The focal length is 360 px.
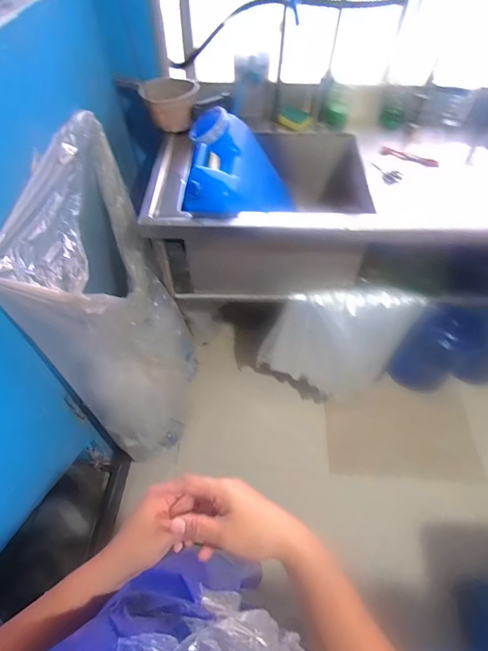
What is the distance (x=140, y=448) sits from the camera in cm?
118.9

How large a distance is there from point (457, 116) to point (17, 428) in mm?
1595

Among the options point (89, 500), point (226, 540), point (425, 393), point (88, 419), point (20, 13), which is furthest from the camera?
point (425, 393)

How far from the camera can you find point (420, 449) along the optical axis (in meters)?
1.624

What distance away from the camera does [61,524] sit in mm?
1241

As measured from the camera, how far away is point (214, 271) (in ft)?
3.459

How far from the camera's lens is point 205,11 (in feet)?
3.788

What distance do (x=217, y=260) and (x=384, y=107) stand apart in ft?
2.513

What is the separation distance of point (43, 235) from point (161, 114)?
56.5cm

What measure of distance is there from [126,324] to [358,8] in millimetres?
1102

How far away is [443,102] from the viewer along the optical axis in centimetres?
115.4

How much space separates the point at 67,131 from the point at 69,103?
5.81 inches

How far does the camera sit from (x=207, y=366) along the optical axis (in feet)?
5.687

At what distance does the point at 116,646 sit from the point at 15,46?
3.238 ft

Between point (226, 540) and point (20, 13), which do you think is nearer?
point (226, 540)

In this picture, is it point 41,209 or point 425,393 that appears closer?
point 41,209

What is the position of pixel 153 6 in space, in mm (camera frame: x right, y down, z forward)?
(-268, -942, 1073)

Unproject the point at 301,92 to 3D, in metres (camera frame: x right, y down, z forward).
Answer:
(0.183, -0.736, 1.146)

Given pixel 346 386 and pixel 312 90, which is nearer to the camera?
pixel 312 90

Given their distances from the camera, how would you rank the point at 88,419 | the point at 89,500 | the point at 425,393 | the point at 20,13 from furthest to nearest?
the point at 425,393
the point at 89,500
the point at 88,419
the point at 20,13

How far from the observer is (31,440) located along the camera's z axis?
2.839ft

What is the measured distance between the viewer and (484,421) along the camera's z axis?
4.856 ft

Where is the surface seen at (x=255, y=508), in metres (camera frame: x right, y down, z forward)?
(0.011, 0.168, 0.334)
